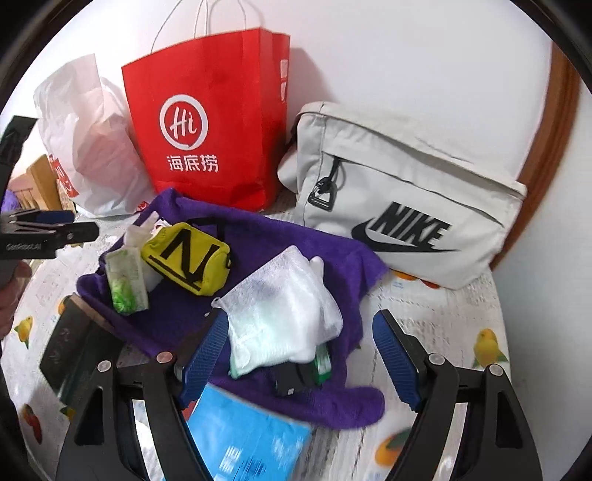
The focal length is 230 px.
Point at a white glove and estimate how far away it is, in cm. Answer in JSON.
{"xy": [285, 315], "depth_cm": 18.1}
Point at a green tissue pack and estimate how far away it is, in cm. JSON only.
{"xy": [126, 278], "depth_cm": 20.2}
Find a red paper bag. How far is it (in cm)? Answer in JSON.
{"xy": [207, 118], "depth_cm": 23.5}
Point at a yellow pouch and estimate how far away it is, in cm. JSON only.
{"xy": [187, 257], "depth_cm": 25.0}
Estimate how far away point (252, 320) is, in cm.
19.4
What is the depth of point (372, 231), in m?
0.256
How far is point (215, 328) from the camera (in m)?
0.089
